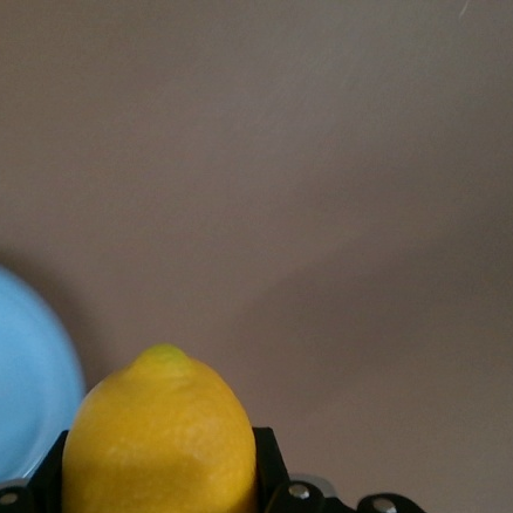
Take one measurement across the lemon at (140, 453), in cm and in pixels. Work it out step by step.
Physical span ≈ 5.4 cm
Edges: (63, 453), (254, 453)
Apparent span = 254 − 63 = 191 px
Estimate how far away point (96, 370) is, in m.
0.29
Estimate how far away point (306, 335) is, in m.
0.31
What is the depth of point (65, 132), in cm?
28.3
